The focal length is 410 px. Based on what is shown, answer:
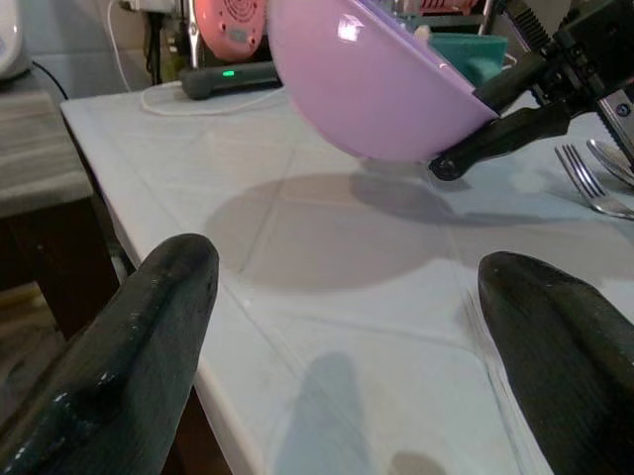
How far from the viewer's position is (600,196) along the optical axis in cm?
26.5

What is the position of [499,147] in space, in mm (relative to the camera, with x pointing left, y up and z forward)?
(-91, 46, 200)

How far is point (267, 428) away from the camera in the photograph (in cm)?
13.2

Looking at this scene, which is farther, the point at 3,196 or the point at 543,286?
the point at 3,196

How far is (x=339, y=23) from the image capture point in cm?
16.2

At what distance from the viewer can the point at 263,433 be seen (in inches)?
5.13

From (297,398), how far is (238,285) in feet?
0.24

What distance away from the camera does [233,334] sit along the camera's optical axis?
0.17 m

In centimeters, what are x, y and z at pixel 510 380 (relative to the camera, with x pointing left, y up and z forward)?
(-4.2, -3.1, 8.7)

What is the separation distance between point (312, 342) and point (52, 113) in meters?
0.50

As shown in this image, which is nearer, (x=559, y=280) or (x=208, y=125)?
(x=559, y=280)

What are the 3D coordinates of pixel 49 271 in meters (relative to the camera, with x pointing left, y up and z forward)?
(0.241, -0.030, 0.357)

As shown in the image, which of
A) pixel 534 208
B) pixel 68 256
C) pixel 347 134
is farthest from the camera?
pixel 68 256

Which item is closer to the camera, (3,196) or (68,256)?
(3,196)

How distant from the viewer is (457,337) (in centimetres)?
16.6

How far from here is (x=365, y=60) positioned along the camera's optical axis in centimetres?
16.6

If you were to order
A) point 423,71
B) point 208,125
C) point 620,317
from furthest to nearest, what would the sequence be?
1. point 208,125
2. point 423,71
3. point 620,317

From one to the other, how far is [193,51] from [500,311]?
66.9 cm

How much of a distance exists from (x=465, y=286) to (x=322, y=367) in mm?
85

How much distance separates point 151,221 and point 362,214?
13.6 cm

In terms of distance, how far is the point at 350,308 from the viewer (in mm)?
182

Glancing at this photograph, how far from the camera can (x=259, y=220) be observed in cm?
25.5

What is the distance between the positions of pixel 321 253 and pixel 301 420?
0.332 feet
